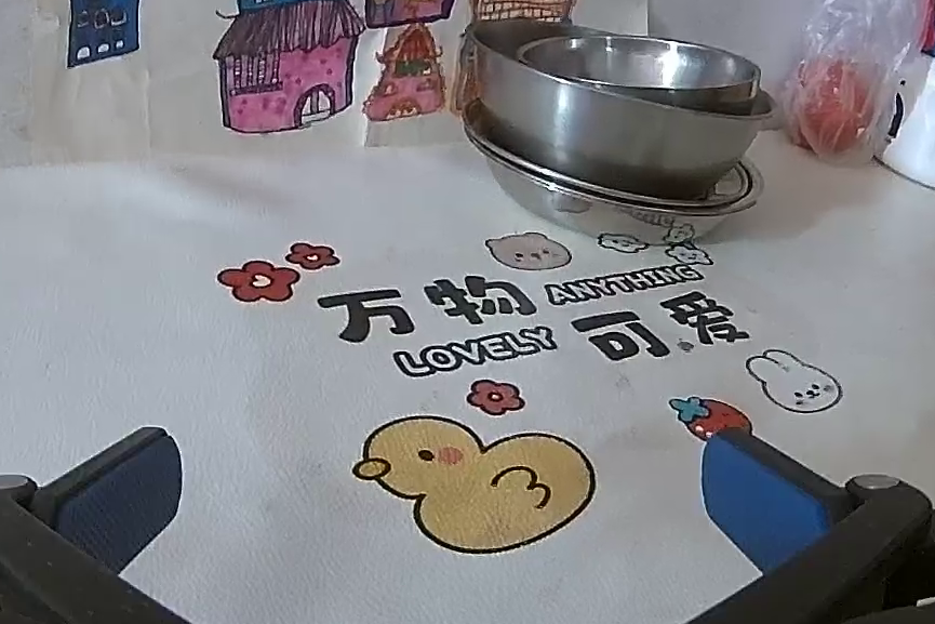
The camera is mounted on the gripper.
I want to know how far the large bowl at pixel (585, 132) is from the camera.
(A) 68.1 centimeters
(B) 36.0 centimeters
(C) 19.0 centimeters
(B)

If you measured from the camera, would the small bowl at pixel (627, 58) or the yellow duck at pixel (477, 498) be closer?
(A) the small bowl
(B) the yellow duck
(B)

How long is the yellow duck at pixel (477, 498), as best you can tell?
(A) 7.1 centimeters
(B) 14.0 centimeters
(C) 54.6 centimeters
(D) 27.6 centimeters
(A)

